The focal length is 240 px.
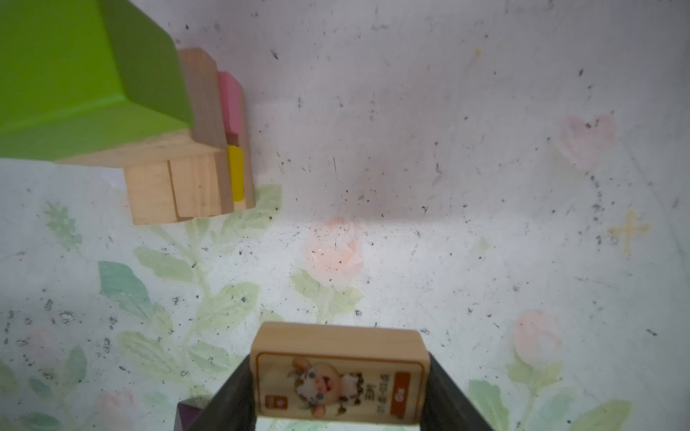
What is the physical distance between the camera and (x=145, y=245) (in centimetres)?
17.8

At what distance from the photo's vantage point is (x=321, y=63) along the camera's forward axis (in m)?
0.154

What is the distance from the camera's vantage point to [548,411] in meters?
0.185

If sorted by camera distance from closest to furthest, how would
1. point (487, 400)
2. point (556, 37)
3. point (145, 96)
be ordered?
1. point (145, 96)
2. point (556, 37)
3. point (487, 400)

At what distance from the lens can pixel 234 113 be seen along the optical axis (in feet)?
0.455

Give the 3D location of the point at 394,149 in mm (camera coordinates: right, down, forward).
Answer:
(37, -49, 160)

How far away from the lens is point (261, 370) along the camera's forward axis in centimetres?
7.9

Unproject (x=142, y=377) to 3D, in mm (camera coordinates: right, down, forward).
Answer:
(-158, 112, 195)

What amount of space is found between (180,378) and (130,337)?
0.049m

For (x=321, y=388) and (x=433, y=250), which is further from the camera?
(x=433, y=250)

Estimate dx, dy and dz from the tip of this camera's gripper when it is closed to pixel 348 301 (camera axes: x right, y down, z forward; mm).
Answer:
(9, -1, 84)

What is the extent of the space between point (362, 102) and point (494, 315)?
0.167 metres

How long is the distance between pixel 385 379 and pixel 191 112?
11.1 cm

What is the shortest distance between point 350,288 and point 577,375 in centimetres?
18.0

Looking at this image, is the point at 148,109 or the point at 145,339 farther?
the point at 145,339

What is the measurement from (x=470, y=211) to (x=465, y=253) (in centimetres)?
2.7

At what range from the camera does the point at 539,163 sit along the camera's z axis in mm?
158

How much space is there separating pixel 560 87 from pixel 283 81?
0.174 meters

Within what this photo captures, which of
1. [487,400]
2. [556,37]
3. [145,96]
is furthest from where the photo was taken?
[487,400]

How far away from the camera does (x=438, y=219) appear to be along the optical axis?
166mm

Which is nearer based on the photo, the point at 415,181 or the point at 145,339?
the point at 415,181

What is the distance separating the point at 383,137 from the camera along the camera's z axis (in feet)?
0.523

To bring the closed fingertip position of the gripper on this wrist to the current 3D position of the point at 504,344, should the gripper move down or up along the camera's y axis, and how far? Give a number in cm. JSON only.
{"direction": "down", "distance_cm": 2.9}

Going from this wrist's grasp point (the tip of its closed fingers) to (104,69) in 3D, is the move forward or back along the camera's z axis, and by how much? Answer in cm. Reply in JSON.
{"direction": "back", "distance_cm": 3.5}

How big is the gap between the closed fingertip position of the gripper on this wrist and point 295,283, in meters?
0.089

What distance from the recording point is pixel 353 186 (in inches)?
6.49

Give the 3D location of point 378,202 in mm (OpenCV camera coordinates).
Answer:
(28, -16, 166)
